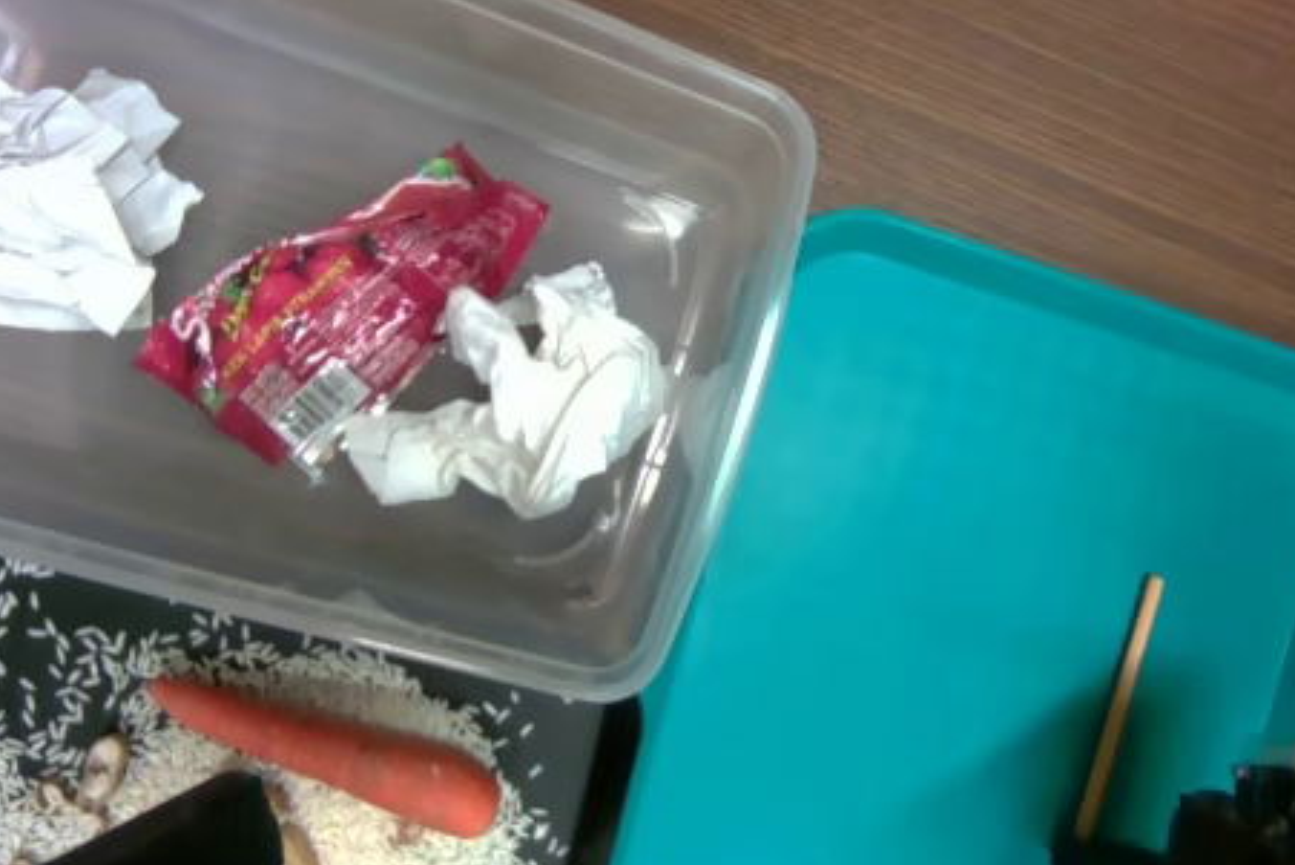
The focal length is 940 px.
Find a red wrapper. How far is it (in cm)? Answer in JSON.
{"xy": [334, 314], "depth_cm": 32.5}
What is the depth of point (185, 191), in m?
0.312
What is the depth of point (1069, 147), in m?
0.393
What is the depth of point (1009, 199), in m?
0.389
